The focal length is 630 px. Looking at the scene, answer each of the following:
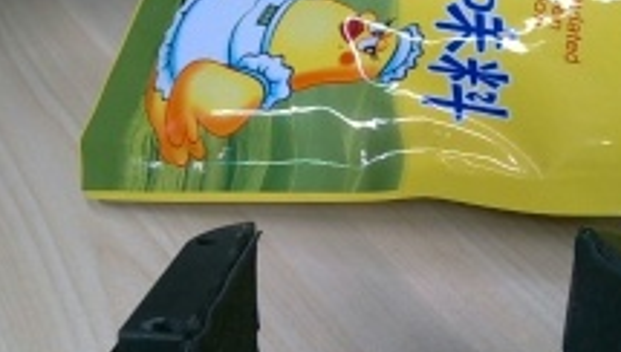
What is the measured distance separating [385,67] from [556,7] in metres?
0.044

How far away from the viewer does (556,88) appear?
0.143 meters

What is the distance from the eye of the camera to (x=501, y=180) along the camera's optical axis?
0.137 metres

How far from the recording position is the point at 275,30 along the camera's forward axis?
0.172m

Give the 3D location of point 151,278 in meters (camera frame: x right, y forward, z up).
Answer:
(-0.042, 0.169, -0.028)

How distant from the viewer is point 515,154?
0.138 meters

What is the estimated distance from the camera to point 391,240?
151mm

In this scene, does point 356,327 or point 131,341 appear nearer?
point 131,341

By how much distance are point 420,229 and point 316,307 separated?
0.031 meters

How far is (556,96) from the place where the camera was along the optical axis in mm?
142

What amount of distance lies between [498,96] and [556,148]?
0.060ft

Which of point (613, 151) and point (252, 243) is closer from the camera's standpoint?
point (252, 243)

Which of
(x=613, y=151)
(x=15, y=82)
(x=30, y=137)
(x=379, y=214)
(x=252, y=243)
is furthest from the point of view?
(x=15, y=82)

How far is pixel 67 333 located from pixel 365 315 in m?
0.082

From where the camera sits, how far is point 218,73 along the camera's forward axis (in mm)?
172

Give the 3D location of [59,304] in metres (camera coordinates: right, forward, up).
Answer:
(-0.069, 0.175, -0.036)

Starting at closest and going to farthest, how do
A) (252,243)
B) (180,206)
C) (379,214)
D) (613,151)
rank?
(252,243) < (613,151) < (379,214) < (180,206)

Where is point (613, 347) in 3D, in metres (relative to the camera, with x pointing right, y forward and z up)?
(0.041, 0.081, -0.023)

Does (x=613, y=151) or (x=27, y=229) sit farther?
(x=27, y=229)

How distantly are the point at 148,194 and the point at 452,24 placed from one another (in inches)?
3.59

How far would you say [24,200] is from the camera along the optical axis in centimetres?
20.2

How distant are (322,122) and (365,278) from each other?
40 millimetres

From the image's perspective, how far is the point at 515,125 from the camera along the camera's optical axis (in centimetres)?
14.0
